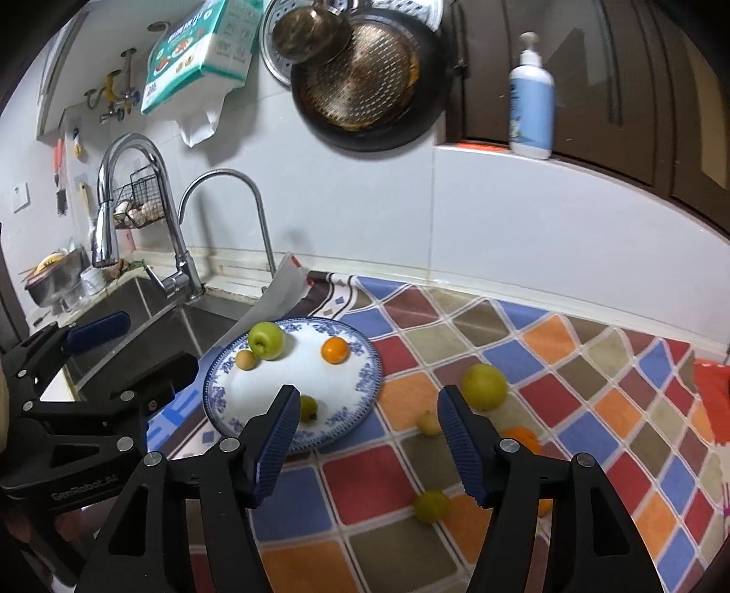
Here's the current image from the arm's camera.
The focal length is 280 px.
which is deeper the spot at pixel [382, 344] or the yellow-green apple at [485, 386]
spot at pixel [382, 344]
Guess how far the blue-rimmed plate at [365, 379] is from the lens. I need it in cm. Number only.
31.3
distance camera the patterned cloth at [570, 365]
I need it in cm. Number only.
31.6
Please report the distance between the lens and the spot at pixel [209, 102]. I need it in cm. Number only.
31.0
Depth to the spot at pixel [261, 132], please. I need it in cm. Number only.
38.5
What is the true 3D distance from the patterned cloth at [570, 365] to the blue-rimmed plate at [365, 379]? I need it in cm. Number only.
28.7
